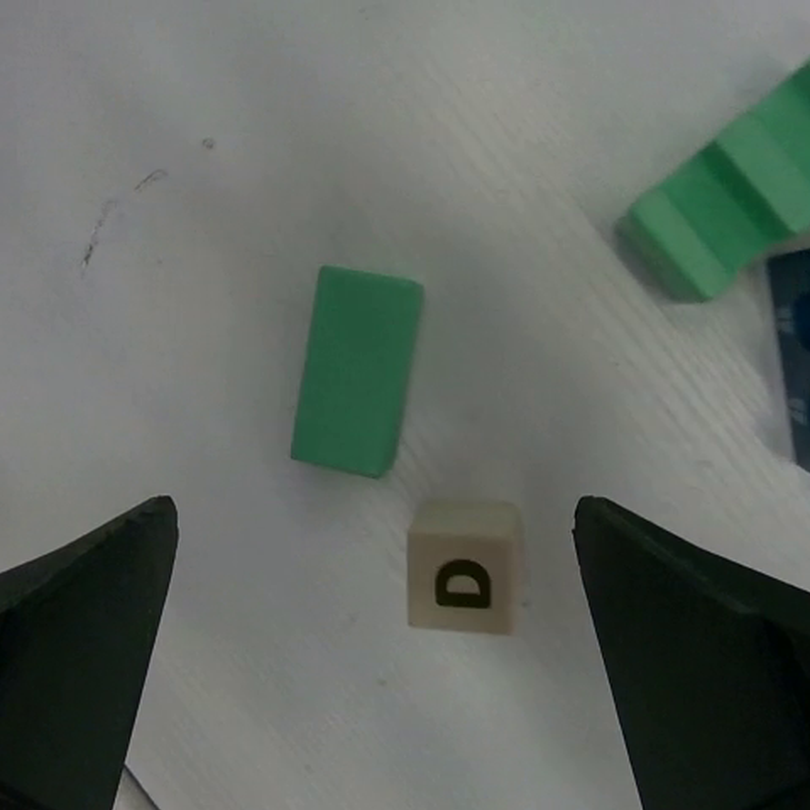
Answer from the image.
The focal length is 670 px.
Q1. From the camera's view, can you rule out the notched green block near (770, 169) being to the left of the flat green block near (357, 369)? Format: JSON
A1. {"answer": "yes"}

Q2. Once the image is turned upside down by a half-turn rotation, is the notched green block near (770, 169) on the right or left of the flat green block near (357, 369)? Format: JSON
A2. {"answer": "left"}

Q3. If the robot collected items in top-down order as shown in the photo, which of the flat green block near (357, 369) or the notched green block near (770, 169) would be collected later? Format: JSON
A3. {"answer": "the flat green block"}

